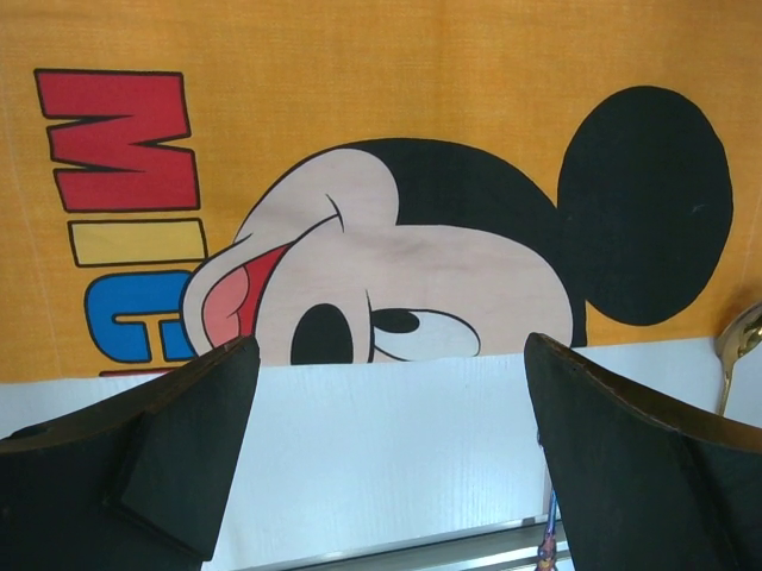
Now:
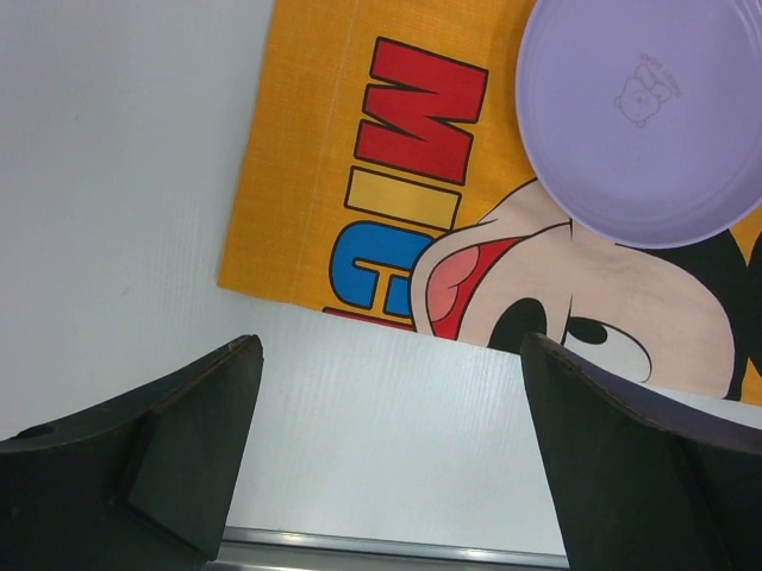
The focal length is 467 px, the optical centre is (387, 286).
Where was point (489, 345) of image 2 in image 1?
[293, 362]
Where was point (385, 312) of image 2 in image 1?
[167, 360]
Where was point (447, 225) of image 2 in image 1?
[200, 254]
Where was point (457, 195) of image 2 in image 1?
[197, 221]
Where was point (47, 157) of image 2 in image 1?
out of view
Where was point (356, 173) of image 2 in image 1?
[75, 227]
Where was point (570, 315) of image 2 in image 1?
[372, 310]
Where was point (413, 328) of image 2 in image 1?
hidden
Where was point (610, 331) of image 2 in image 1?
[421, 315]
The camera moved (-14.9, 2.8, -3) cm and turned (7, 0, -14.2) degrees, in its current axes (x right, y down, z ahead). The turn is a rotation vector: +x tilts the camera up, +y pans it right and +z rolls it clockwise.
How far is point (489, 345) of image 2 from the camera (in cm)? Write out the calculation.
In image 1: (293, 362)
Lens distortion: small
With the camera's turn undone = (293, 362) rotated by (-7, 0, 14.2) degrees = (267, 395)
Parallax in x = 267 - 489 = -222 px
Pixels from centre = 267 - 387 = -120 px
Depth = (focal length * move right - pixels from centre * move ahead) / parallax = (467 * (-14.9) - (-120) * (-3)) / (-222) = (-6958.3 - 360) / (-222) = -7318.3 / (-222) = 33.0 cm
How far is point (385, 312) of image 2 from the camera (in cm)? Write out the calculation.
In image 1: (167, 360)
Lens distortion: small
With the camera's turn undone = (167, 360) rotated by (-7, 0, 14.2) degrees = (144, 361)
Parallax in x = 144 - 385 = -241 px
Pixels from centre = 144 - 387 = -243 px
Depth = (focal length * move right - pixels from centre * move ahead) / parallax = (467 * (-14.9) - (-243) * (-3)) / (-241) = (-6958.3 - 729) / (-241) = -7687.3 / (-241) = 31.9 cm
